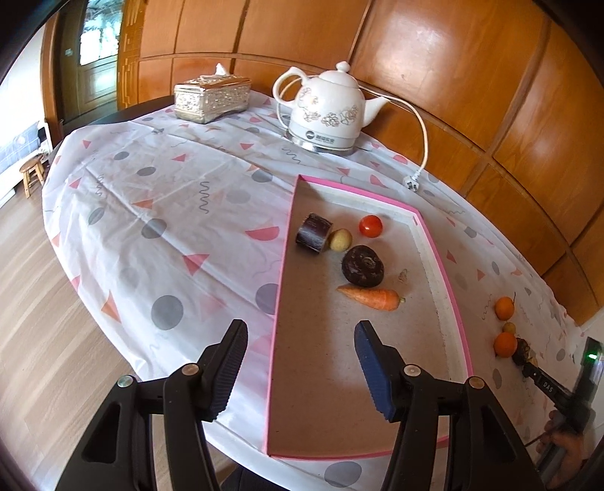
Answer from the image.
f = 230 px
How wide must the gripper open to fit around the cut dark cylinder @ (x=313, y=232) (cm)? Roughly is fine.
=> 3 cm
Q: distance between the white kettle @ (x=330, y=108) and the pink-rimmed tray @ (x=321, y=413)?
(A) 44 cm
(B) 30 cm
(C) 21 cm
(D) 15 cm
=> (A) 44 cm
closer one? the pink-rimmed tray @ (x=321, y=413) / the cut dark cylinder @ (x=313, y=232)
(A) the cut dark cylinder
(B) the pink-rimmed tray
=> (B) the pink-rimmed tray
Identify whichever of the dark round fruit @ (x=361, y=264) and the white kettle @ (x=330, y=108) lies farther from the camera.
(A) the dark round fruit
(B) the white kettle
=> (B) the white kettle
